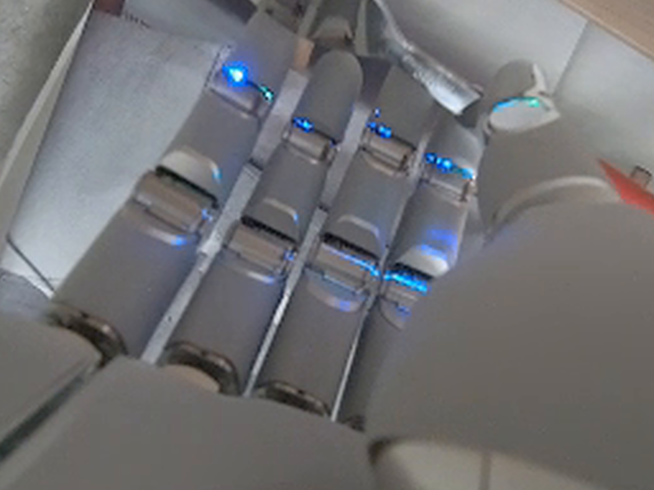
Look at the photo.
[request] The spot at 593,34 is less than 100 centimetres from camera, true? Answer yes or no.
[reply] Yes
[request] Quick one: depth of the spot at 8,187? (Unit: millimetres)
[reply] 688 millimetres from the camera.
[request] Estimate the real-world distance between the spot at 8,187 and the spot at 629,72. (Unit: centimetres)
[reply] ~67.3 centimetres
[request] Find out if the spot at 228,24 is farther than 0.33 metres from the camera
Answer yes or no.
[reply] Yes
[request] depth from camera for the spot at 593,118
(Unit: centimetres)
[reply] The depth is 52.6 centimetres.
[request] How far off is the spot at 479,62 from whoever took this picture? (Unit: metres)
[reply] The depth is 0.534 metres.
